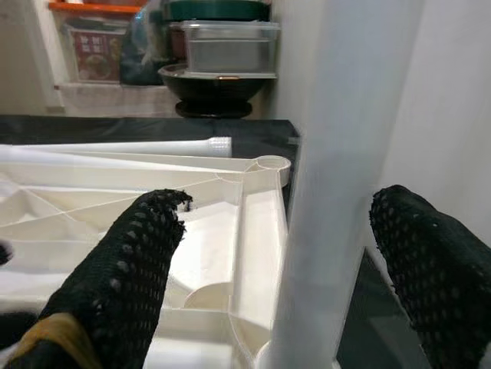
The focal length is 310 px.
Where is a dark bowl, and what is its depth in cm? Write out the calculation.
Location: (189, 88)
Edges: (163, 78), (253, 95)
Apparent span = √((253 - 163)² + (95 - 78)²) = 92 px
Physical span ≈ 28.6 cm
Distance from the camera = focal length · physical span / apparent span = 310 · 28.6 / 92 = 96.4 cm
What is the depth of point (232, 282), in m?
0.28
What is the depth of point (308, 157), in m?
0.09
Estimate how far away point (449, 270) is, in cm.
6.5
